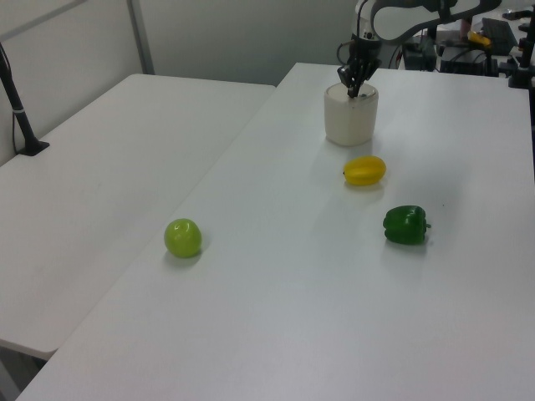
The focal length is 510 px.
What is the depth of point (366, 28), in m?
1.161
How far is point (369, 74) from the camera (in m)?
1.309
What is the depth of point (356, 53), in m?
1.220
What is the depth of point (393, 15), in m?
1.013
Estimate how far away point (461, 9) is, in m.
0.949
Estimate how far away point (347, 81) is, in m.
1.271
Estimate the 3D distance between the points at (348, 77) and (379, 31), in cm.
22.0
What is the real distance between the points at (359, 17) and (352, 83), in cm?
18.0
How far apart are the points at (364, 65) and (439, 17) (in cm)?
30.7
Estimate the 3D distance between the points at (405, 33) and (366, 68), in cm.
25.1
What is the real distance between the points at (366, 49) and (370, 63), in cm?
6.8
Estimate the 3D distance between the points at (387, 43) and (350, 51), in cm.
17.8
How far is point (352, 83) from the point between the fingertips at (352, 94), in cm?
5.8
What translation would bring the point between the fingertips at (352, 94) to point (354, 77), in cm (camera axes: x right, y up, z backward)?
-0.4, 3.1, 6.3
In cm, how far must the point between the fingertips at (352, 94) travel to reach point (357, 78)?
7.1
